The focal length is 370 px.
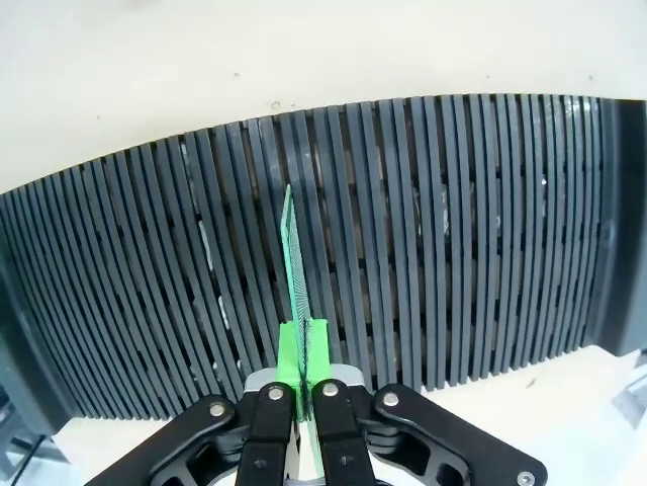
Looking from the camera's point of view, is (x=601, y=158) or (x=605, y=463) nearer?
(x=601, y=158)

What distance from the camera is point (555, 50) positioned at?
0.573ft

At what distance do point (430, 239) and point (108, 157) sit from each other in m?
0.177

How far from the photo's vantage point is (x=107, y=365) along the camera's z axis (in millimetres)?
208

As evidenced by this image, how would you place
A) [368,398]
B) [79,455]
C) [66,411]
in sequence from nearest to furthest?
[368,398], [66,411], [79,455]

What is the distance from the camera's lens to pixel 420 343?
209mm

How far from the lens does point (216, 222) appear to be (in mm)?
184

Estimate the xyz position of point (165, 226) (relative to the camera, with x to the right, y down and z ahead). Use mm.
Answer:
(-84, -13, 180)

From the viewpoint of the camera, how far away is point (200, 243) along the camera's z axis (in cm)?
18.5

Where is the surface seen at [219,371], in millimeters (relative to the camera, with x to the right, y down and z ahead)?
(-64, 73, 210)

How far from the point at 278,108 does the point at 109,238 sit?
0.388 ft

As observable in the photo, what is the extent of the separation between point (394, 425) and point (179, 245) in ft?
0.478

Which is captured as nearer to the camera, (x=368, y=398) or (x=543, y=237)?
(x=368, y=398)

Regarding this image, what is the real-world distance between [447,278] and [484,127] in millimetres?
86

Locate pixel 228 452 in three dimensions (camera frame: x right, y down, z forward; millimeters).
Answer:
(-28, 59, 94)

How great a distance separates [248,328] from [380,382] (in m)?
0.089

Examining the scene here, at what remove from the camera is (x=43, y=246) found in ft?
0.589

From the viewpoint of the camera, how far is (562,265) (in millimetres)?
199

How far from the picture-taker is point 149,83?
6.87 inches

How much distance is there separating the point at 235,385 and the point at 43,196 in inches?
6.53

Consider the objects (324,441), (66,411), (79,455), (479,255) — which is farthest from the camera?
(79,455)

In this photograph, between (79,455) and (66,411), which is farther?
(79,455)

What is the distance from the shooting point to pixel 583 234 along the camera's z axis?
0.631 feet
